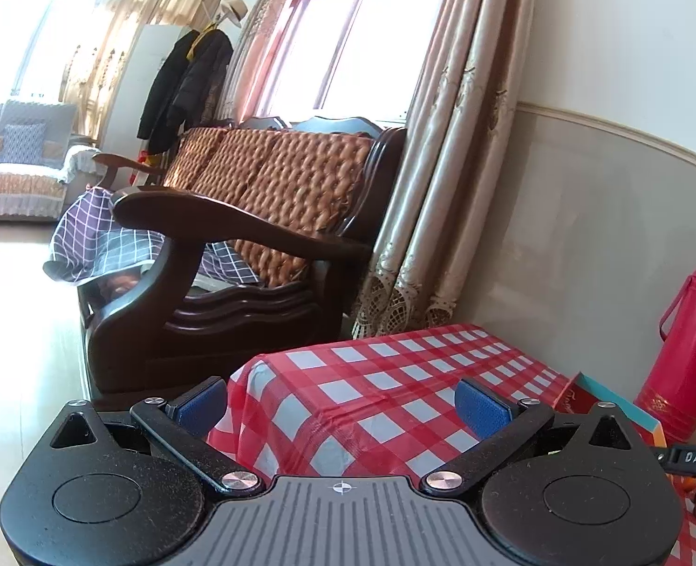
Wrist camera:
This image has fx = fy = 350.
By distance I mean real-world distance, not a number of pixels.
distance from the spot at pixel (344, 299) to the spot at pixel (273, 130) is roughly 782 mm
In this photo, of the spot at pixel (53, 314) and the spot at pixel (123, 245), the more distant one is the spot at pixel (53, 314).
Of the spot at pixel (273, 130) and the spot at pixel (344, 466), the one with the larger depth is the spot at pixel (273, 130).
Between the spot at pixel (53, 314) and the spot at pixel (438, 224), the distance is 1342 mm.
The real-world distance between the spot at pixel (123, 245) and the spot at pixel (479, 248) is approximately 832 mm.
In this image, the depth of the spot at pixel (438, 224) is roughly 697 mm.
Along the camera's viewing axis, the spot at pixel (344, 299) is 829 mm out.
